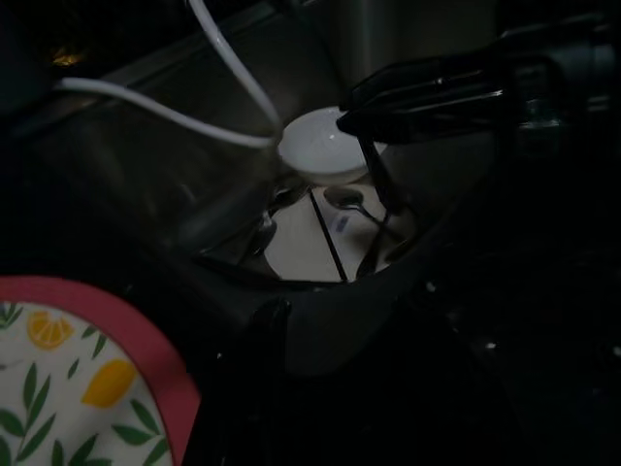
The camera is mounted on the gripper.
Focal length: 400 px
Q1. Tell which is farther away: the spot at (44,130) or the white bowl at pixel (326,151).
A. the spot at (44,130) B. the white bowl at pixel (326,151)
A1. B

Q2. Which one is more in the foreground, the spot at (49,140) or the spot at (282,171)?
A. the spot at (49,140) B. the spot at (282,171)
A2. A

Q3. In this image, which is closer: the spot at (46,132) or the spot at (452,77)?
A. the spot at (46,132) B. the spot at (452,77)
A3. B

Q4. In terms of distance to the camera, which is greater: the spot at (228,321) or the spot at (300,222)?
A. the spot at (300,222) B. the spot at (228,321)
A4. A

